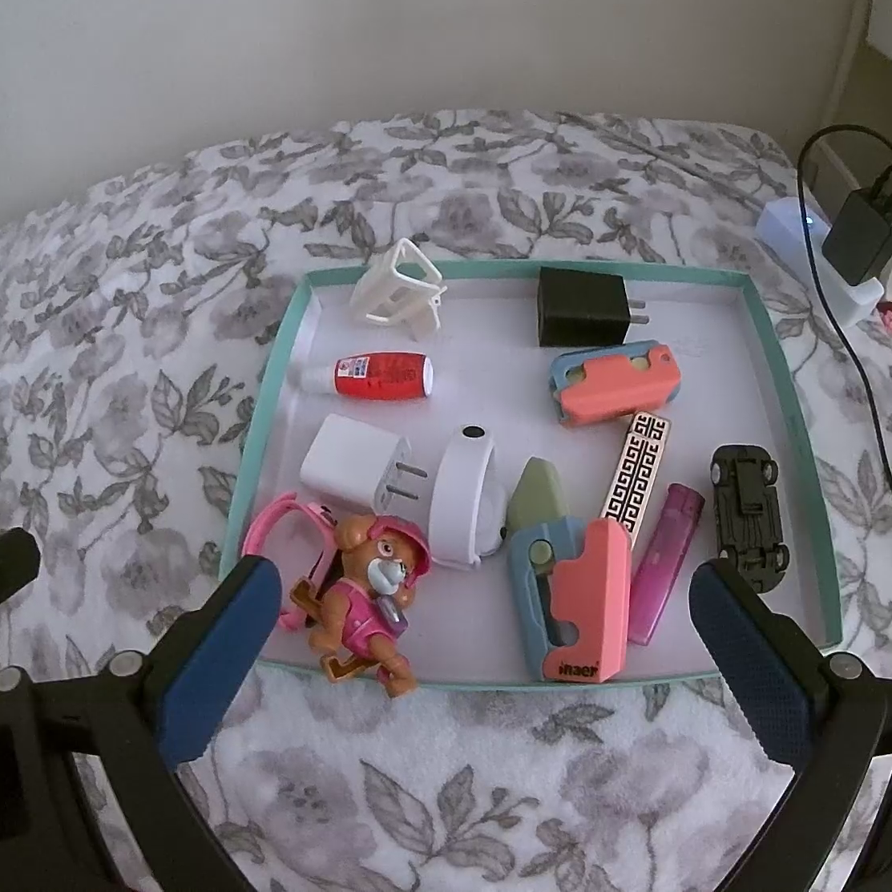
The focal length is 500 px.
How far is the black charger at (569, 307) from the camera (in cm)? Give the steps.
Real span ~ 5.4 cm
Endpoints: (536, 306), (630, 309)
Apparent span = sqrt((630 - 536)**2 + (309 - 306)**2) = 94 px
Distance = focal length * real span / apparent span = 500 * 5.4 / 94 = 28.7 cm
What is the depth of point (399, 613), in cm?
18.4
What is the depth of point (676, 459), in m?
0.248
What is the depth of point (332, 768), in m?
0.180
